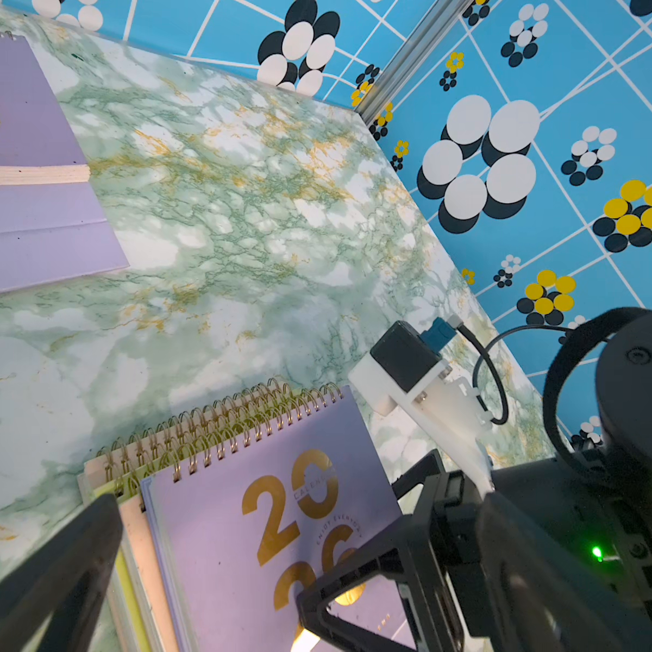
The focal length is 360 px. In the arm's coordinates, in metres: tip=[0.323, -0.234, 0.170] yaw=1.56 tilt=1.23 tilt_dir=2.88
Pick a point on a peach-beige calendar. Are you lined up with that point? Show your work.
Peach-beige calendar: at (148, 558)
Going straight down, the gripper lands at: (158, 557)
Offset right in the picture ≈ -0.002 m
Offset up in the picture ≈ 0.000 m
Picture right, in the arm's axes = (cos(yaw), sin(yaw)) = (cos(1.56), sin(1.56)) = (0.011, 1.000)
Picture up, in the arm's axes = (-sin(yaw), cos(yaw)) = (-1.000, 0.011)
Move = offset right × picture right + offset up × picture up = -0.002 × (0.011, 1.000) + 0.000 × (-1.000, 0.011) = (0.000, -0.002) m
Target = tip + move = (0.323, -0.234) + (0.000, -0.002) = (0.323, -0.236) m
Distance to move = √(0.000² + (-0.002)²) = 0.002 m
Lined up (within 0.02 m)? 0.002 < 0.02, so yes
